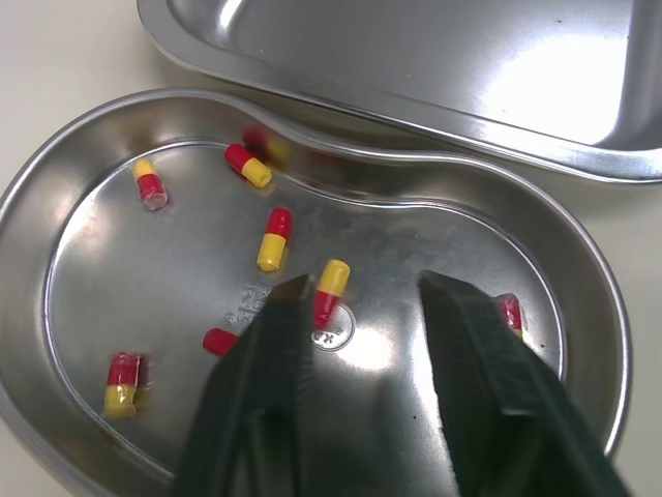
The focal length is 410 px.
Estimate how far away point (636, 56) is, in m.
0.150
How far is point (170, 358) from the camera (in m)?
0.121
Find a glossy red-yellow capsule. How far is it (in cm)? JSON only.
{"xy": [150, 186], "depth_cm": 13.7}
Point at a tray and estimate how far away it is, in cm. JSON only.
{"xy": [107, 274], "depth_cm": 13.0}
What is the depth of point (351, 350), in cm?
12.1
